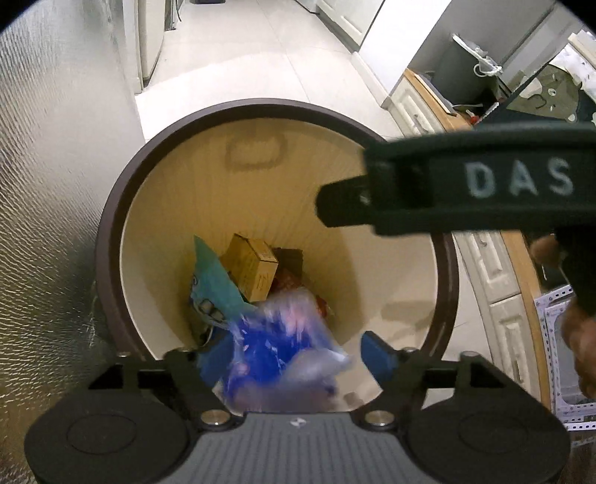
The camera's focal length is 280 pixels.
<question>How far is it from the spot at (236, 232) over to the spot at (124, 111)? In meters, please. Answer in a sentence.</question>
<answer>The distance is about 0.227 m.</answer>
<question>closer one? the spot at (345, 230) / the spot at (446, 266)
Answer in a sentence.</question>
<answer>The nearer one is the spot at (446, 266).</answer>
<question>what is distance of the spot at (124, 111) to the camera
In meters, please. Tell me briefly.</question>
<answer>0.260 m.</answer>
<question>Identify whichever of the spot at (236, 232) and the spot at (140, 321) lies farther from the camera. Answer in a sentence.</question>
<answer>The spot at (236, 232) is deeper.</answer>
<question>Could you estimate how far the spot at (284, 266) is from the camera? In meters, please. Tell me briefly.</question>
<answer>Looks like 0.405 m.</answer>
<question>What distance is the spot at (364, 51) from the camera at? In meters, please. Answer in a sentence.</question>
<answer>I'd estimate 1.128 m.</answer>
